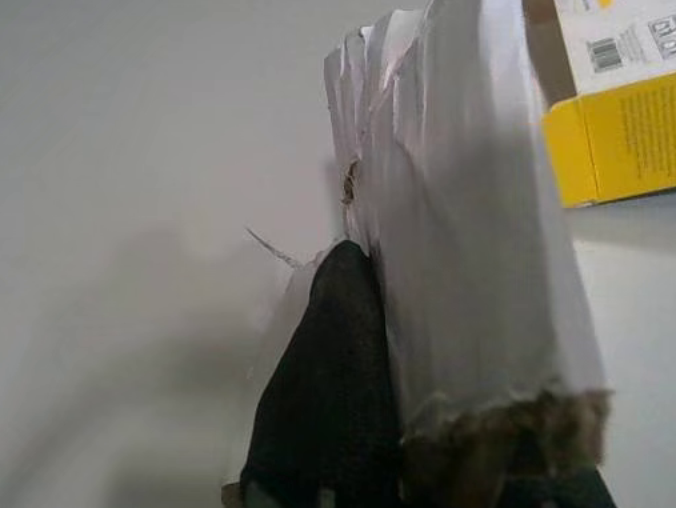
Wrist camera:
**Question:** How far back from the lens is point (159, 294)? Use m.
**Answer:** 0.182 meters

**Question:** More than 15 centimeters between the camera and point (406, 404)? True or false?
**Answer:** false

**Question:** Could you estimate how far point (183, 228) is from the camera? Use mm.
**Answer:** 193 millimeters

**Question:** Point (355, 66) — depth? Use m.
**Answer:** 0.119 meters

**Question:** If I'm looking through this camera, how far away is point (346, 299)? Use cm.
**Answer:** 7.4 centimeters

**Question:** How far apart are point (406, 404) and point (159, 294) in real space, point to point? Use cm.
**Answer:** 13.8 centimeters

